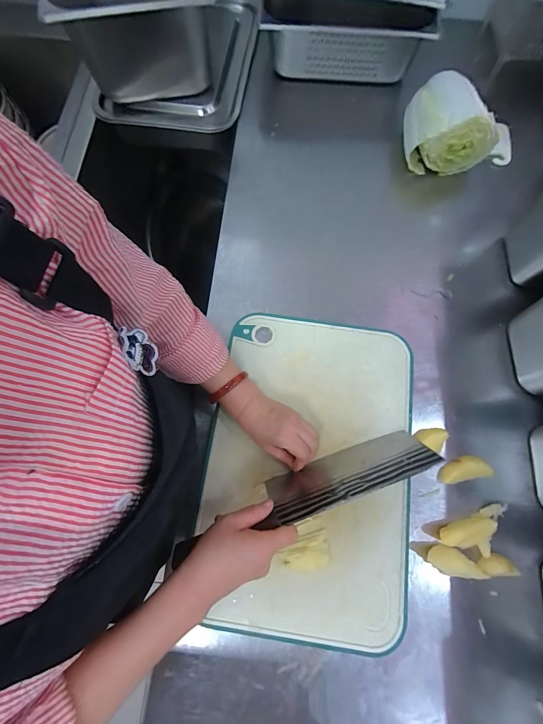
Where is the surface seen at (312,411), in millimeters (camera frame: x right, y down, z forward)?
(57, 70, 433)

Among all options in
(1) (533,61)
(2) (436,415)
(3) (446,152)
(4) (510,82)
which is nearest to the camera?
(2) (436,415)

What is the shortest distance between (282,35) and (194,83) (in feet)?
0.557

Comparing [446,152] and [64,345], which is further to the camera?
[446,152]

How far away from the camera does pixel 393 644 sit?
0.359 meters

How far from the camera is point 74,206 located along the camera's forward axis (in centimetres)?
18.9

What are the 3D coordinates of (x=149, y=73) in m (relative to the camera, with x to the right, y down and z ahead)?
(-0.202, -0.477, 0.509)

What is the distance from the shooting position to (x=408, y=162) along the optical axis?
559mm

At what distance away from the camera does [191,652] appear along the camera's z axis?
364mm

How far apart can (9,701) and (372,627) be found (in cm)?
35.6

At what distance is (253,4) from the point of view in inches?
25.15

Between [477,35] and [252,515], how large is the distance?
951 millimetres

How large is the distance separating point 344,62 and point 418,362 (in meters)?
0.582

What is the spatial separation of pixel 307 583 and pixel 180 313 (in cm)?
35.5

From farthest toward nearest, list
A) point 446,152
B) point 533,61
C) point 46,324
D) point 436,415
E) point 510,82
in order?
point 510,82, point 533,61, point 446,152, point 436,415, point 46,324

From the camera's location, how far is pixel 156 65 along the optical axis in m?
0.500

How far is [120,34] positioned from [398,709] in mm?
951

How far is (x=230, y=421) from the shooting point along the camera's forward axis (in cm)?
43.1

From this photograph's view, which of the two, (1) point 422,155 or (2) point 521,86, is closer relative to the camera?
(1) point 422,155

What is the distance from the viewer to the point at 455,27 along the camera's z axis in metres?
0.589

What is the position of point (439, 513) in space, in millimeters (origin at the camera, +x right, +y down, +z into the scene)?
(220, 199, 403)

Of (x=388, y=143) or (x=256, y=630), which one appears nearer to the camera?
(x=256, y=630)

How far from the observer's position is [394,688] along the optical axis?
0.352m
